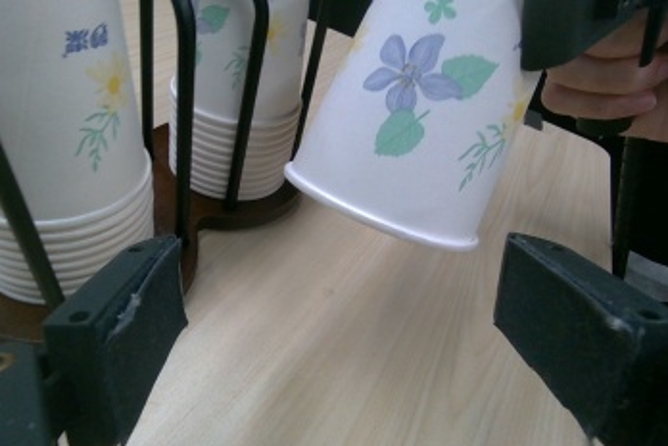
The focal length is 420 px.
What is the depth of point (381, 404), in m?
0.184
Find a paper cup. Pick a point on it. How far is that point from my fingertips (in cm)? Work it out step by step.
Where the fingertips would meet: at (335, 258), depth ~ 11.4 cm
Paper cup: at (400, 160), depth ~ 11.6 cm
Ahead = object depth - fingertip depth = 11.6 - 11.4 = 0.2 cm
Right of the fingertips ~ 1.8 cm
Down from the fingertips ~ -2.7 cm
Total distance = sqrt(ahead**2 + right**2 + down**2) = sqrt(0.2**2 + 1.8**2 + (-2.7)**2) = 3.3 cm
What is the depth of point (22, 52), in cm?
11.0
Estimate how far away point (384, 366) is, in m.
0.199
